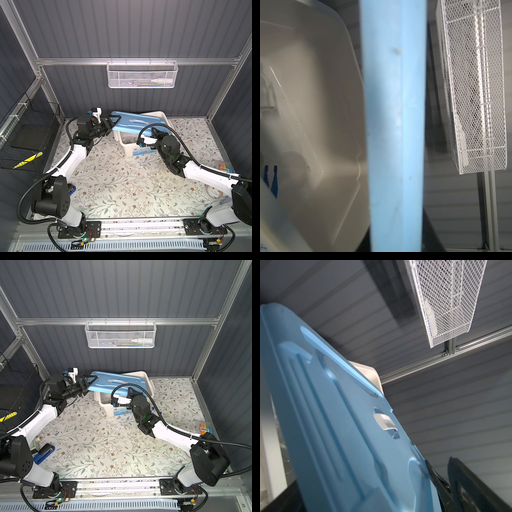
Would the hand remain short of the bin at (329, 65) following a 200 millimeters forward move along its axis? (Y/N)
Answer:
Y
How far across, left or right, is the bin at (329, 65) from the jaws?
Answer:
139 millimeters left
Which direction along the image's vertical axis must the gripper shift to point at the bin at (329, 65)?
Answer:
up
